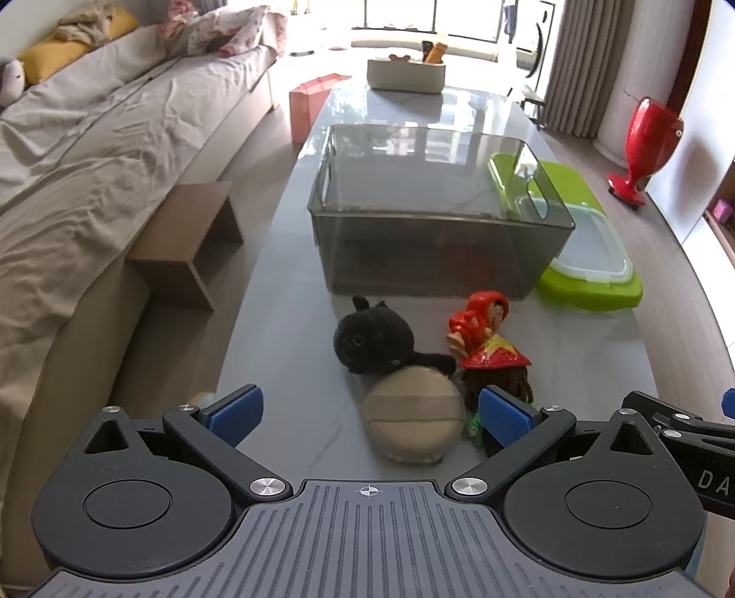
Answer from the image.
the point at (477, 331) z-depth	368 mm.
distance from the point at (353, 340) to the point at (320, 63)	2787 mm.
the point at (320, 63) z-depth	2271 mm.
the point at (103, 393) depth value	650 mm.
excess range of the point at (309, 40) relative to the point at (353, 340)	2134 mm.
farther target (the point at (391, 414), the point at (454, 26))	The point at (454, 26).
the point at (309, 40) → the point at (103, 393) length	3196 mm.
